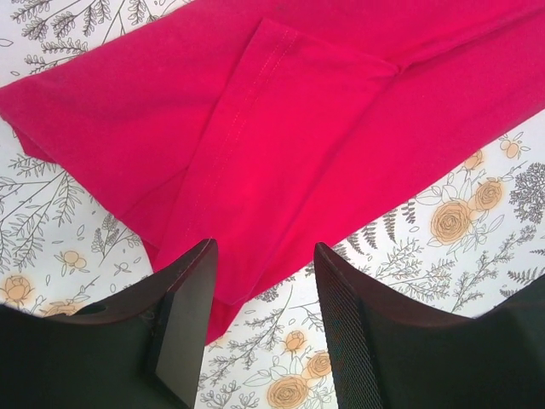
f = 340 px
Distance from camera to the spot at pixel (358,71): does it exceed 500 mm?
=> no
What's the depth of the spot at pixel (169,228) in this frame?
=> roughly 232 mm
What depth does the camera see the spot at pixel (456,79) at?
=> roughly 253 mm
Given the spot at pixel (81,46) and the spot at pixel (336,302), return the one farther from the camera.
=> the spot at pixel (81,46)
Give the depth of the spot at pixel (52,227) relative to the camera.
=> roughly 232 mm
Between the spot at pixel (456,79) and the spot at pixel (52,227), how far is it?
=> roughly 316 mm
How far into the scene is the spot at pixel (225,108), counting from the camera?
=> roughly 218 mm
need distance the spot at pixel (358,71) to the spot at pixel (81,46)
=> roughly 179 mm
